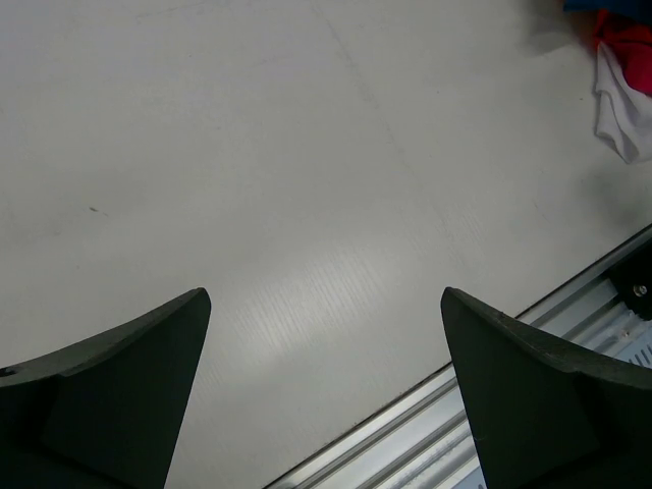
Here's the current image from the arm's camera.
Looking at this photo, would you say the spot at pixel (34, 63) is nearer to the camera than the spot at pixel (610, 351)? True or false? true
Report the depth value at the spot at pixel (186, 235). 34.9 centimetres
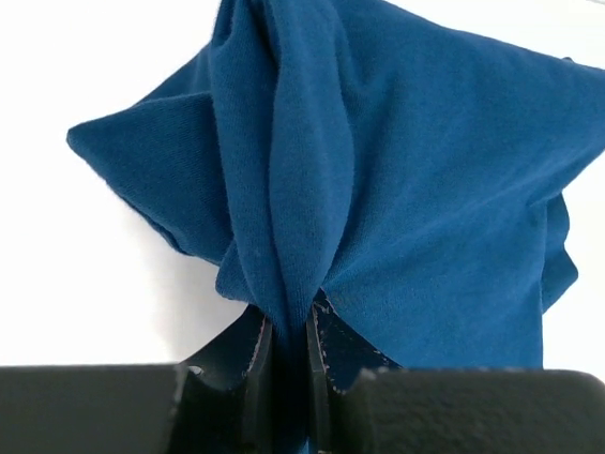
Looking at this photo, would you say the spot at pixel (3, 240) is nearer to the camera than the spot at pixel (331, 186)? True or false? false
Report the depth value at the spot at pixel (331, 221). 11.5 centimetres
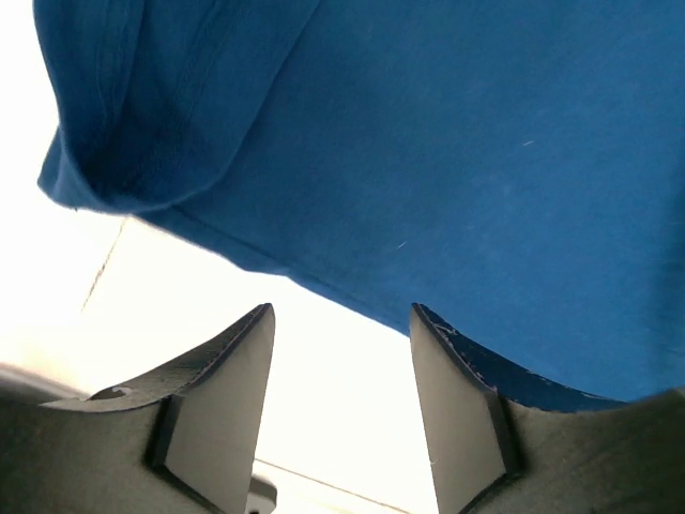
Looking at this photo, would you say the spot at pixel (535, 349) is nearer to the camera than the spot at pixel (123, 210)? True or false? false
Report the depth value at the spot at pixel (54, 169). 14.6 centimetres
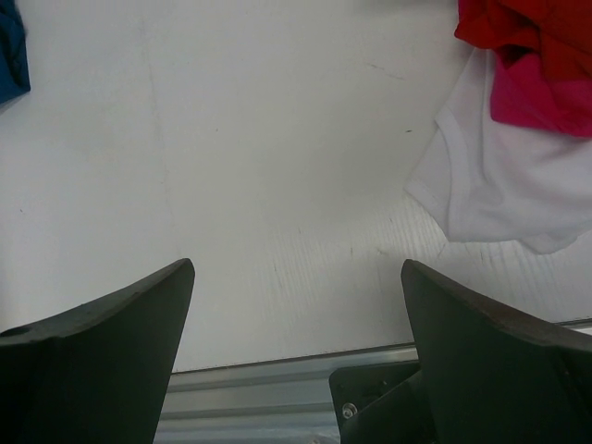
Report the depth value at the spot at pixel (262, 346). 38.2 centimetres
